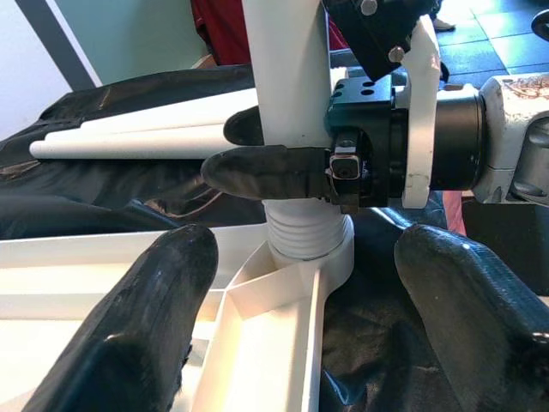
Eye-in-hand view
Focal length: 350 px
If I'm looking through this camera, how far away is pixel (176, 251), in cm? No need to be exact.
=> It's roughly 8 centimeters from the lens.
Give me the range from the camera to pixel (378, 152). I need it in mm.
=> About 162 millimeters.
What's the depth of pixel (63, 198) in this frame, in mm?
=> Looks like 332 millimeters.
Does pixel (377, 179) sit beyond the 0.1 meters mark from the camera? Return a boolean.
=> True
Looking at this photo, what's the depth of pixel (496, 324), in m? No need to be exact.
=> 0.06 meters, roughly.
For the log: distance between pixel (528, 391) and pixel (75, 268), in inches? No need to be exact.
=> Roughly 12 inches in a straight line.
